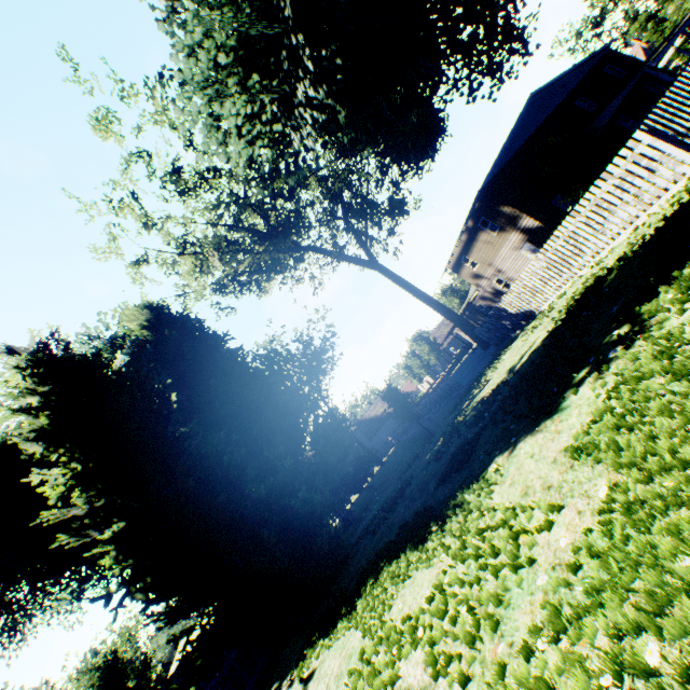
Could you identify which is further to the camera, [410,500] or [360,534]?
[360,534]

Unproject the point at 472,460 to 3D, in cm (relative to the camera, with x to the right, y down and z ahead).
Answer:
(231, 209, 623)

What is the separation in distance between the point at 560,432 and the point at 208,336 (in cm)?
3014

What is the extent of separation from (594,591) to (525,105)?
34799mm

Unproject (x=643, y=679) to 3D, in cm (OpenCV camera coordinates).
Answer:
(123, 139, 143)

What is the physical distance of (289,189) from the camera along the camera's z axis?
1905 cm

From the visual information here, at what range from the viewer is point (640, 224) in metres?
7.23

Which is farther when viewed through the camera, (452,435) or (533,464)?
(452,435)

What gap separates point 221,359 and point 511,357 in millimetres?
20772

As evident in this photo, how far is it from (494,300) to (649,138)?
92.3 ft

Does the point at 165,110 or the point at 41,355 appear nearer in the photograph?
the point at 41,355

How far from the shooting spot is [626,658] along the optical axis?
1524 mm

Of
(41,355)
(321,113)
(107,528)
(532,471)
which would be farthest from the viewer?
(321,113)

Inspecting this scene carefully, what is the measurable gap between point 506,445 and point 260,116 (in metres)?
17.0

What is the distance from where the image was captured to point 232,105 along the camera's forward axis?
1140 cm

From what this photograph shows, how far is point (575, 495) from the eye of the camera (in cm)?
278

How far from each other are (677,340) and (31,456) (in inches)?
1255

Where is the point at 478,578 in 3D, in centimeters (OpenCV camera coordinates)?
(121, 213, 314)

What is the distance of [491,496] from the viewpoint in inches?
168

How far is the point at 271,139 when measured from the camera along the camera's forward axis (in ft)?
51.4

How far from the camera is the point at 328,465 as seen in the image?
25.6 meters

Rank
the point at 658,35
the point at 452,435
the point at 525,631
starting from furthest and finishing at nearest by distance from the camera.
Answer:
the point at 658,35
the point at 452,435
the point at 525,631

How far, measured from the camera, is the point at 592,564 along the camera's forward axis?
205 centimetres
